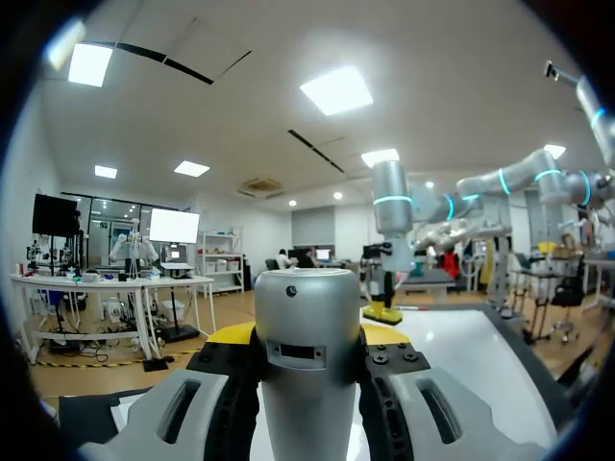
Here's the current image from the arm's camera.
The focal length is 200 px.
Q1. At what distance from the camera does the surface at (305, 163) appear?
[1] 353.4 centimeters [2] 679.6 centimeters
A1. [1] 353.4 centimeters

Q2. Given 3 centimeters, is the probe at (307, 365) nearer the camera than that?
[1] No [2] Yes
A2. [1] No

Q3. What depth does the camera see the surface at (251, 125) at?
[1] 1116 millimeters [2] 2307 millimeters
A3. [2] 2307 millimeters

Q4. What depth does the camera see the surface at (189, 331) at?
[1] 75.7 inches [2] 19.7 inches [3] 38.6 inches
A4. [1] 75.7 inches

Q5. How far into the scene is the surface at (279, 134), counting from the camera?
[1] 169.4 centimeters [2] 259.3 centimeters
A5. [2] 259.3 centimeters

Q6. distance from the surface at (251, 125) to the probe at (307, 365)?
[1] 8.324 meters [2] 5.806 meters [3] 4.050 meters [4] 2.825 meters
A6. [4] 2.825 meters

